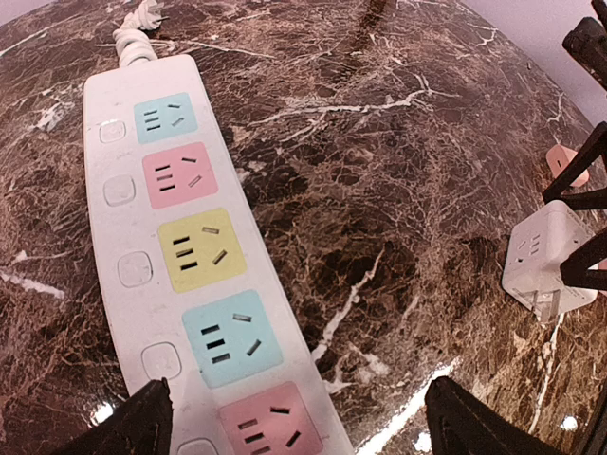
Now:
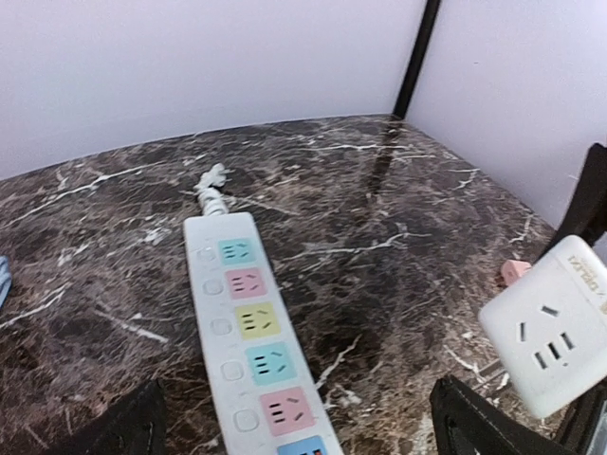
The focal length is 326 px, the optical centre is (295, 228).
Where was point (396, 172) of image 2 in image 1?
[405, 14]
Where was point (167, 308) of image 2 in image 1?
[62, 234]
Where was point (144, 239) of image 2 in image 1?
[37, 124]
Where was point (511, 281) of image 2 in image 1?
[559, 173]
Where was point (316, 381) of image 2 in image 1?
[315, 345]
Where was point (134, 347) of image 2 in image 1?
[20, 312]
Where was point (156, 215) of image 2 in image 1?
[57, 85]
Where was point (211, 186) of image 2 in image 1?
[138, 29]
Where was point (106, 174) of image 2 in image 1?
[3, 49]
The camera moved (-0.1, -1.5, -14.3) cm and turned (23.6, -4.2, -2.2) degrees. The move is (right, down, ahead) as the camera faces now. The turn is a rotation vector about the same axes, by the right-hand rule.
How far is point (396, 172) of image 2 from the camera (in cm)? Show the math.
Match in image 1: (405, 14)
Lens distortion: too large to triangulate
Estimated depth ≈ 58.1 cm
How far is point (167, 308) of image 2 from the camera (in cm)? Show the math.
Match in image 1: (62, 234)
Lens distortion: too large to triangulate
Estimated depth ≈ 29.5 cm
